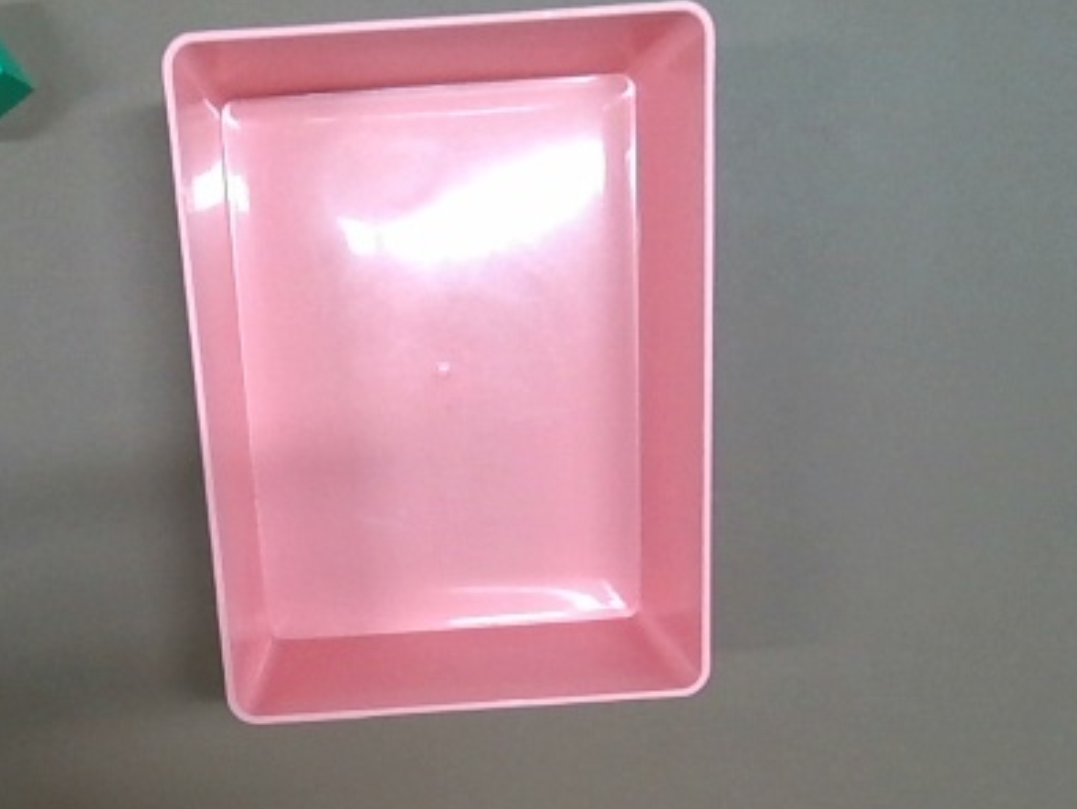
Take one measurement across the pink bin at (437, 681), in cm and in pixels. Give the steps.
Actual size: about 32.3 cm
Edges: (436, 20), (480, 705)
Size in pixels = sqrt((480 - 436)^2 + (705 - 20)^2) = 686 px
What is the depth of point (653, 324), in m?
0.56
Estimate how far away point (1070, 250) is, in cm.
57.2
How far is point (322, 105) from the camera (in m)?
0.55
